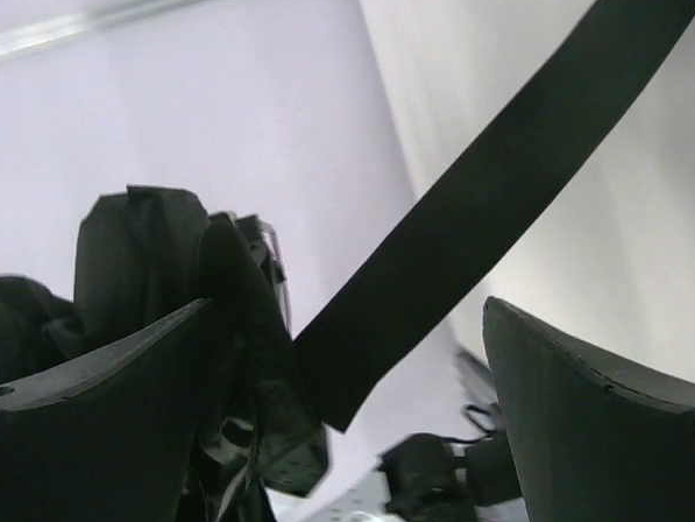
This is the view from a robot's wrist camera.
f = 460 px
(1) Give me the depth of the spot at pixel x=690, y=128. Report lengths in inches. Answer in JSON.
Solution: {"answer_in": 7.0}
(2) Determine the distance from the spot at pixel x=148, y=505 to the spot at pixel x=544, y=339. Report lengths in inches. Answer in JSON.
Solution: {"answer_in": 3.8}
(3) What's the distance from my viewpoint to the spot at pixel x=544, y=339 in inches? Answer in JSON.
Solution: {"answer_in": 4.2}
